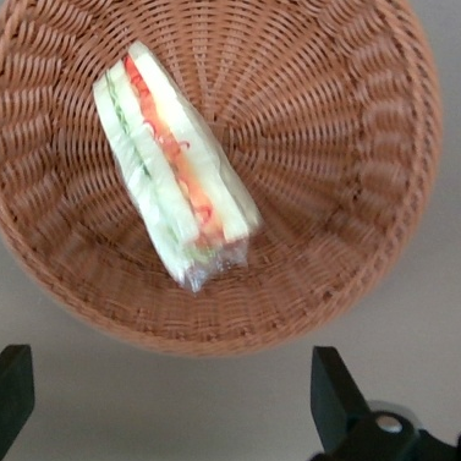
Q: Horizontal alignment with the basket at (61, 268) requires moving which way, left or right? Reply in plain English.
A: The basket at (61, 268)? left.
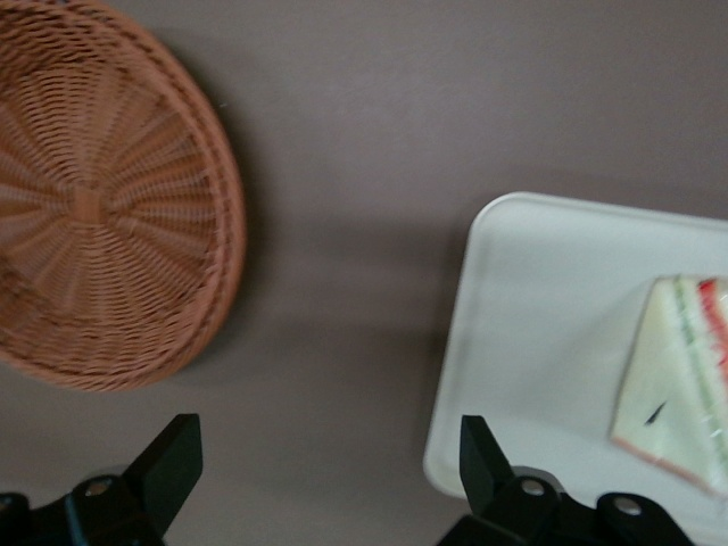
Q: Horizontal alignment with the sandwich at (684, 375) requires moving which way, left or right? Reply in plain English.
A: The sandwich at (684, 375)? right.
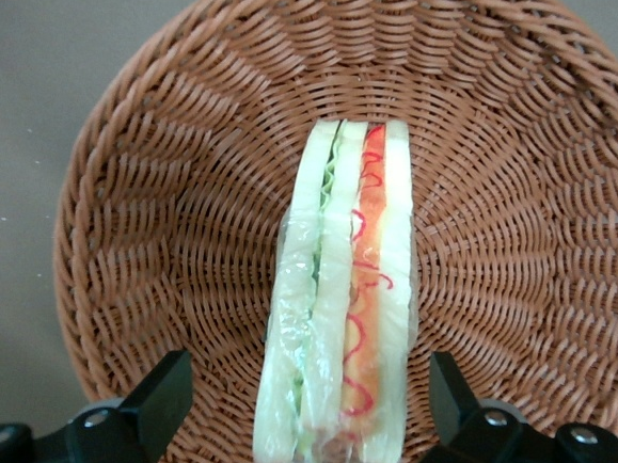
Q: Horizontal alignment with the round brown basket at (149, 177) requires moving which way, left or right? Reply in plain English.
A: The round brown basket at (149, 177)? left.
